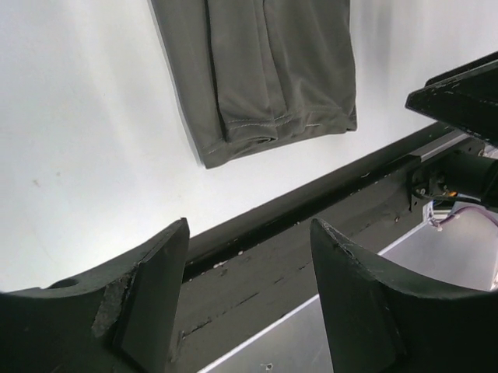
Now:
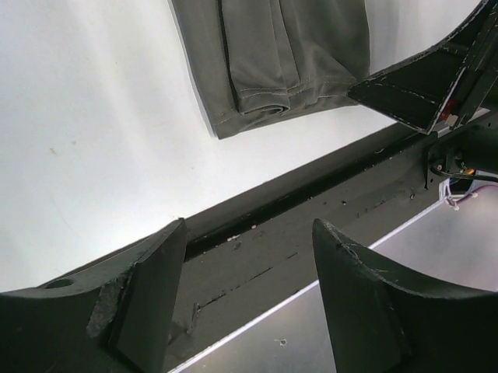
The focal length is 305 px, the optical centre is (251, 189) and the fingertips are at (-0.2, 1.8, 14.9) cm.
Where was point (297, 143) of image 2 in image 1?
[285, 170]
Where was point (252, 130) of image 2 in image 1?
[240, 158]
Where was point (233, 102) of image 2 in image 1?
[221, 133]
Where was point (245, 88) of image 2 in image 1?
[233, 119]
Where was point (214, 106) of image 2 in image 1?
[202, 136]
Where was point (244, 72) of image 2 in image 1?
[232, 104]
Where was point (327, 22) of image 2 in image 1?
[315, 56]
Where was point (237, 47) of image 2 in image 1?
[226, 79]
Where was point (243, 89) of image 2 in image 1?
[231, 121]
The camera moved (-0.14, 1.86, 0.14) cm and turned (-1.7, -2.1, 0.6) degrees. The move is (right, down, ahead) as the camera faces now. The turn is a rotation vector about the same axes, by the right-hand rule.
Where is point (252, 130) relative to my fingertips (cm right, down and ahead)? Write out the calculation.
In image 1: (240, 158)
Lens distortion: small
With the camera's turn undone = (240, 158) rotated by (1.7, 2.1, -0.6) degrees = (251, 149)
Shift in y = 149 − 130 = 19 px
Pixels from centre = 149 − 189 = -40 px
Depth = (focal length × move down − pixels from centre × move ahead) ÷ shift = (305 × 1.86 − (-40) × 0.14) ÷ 19 = (567.3 − (-5.6)) ÷ 19 = 572.9 ÷ 19 = 30.2 cm
Right of the camera = (x − centre x) × depth ÷ focal length = (252 − 251) × 30.2 ÷ 305 = 0.1 cm
Down from the camera = (y − centre y) × depth ÷ focal length = (130 − 189) × 30.2 ÷ 305 = -5.8 cm
From the fingertips = (right, down, depth) − fingertips = (0.1, -5.8, 30.2) − (-0.2, 1.8, 14.9) = (0.3, -7.6, 15.3) cm
If I closed now, would that point be between the fingertips? no
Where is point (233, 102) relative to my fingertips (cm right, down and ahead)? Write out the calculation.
In image 1: (221, 133)
Lens distortion: small
With the camera's turn undone = (221, 133) rotated by (1.7, 2.1, -0.6) degrees = (231, 124)
Shift in y = 124 − 102 = 22 px
Pixels from centre = 124 − 189 = -65 px
Depth = (focal length × move down − pixels from centre × move ahead) ÷ shift = (305 × 1.86 − (-65) × 0.14) ÷ 22 = (567.3 − (-9.1)) ÷ 22 = 576.4 ÷ 22 = 26.2 cm
Right of the camera = (x − centre x) × depth ÷ focal length = (233 − 251) × 26.2 ÷ 305 = -1.5 cm
Down from the camera = (y − centre y) × depth ÷ focal length = (102 − 189) × 26.2 ÷ 305 = -7.5 cm
From the fingertips = (right, down, depth) − fingertips = (-1.5, -7.5, 26.2) − (-0.2, 1.8, 14.9) = (-1.3, -9.3, 11.3) cm
If I closed now, would that point be between the fingertips? no
